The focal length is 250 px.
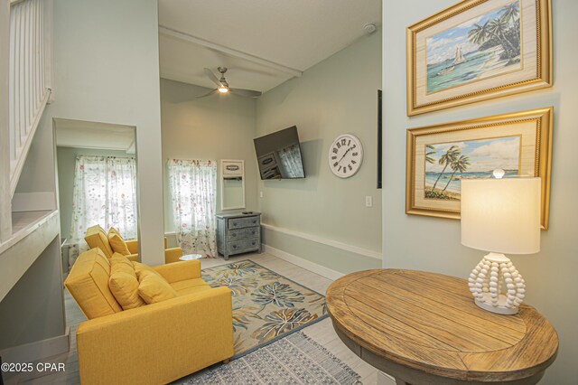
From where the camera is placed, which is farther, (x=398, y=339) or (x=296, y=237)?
(x=296, y=237)

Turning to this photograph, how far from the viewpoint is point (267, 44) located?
343cm

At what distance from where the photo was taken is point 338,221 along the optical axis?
373 centimetres

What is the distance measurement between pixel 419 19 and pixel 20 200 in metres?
3.15

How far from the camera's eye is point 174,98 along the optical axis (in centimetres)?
453

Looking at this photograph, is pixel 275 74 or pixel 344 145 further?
pixel 275 74

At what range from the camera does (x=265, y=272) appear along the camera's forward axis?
4.00 m

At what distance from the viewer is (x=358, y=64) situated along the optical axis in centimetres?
334

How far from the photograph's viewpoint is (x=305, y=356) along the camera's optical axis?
2066 mm

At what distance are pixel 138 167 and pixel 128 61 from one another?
1.02 meters

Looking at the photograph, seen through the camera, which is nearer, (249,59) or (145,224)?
(145,224)

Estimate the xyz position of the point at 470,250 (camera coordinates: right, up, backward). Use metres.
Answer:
(0.97, -0.31, -1.36)

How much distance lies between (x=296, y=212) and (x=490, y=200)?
358 centimetres

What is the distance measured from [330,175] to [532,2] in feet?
9.14

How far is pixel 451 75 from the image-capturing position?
4.60 feet

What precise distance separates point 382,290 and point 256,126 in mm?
4740

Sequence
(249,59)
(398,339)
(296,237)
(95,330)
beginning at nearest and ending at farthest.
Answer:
(398,339) < (95,330) < (249,59) < (296,237)

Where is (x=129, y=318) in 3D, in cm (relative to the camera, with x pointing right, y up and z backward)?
(-100, -79, -159)

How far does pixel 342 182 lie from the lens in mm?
3635

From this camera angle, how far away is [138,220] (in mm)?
2537

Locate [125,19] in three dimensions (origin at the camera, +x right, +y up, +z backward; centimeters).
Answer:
(-157, 166, -244)

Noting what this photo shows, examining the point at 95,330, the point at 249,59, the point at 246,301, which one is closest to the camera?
the point at 95,330

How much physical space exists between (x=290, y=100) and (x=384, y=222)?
11.0ft
